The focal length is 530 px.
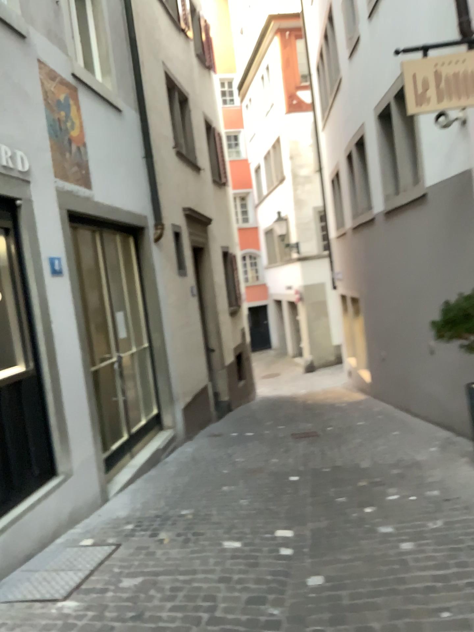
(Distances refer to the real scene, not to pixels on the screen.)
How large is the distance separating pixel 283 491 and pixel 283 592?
1.64 meters

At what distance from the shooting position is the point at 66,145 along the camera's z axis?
455 cm

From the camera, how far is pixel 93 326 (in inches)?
188

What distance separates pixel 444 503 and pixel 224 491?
1733mm

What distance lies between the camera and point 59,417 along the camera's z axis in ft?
13.1

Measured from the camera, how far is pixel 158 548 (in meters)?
3.33

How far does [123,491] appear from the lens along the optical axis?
471cm

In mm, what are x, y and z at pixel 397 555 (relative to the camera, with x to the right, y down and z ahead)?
(875, 1334, 2869)

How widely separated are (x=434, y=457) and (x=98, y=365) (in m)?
3.09

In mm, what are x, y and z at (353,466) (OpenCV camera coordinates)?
(1047, 1407, 4734)

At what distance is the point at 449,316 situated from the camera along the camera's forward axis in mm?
4234

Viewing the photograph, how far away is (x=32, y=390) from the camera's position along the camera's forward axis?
147 inches

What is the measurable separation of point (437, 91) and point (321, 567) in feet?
11.0

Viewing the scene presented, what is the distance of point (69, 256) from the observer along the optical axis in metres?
4.40

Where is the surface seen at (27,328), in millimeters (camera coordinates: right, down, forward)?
(-1525, 141, 3871)

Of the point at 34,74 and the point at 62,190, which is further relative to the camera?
the point at 62,190

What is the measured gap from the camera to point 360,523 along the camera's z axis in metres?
3.40

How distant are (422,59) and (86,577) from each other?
13.6ft

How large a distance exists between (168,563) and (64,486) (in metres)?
1.17
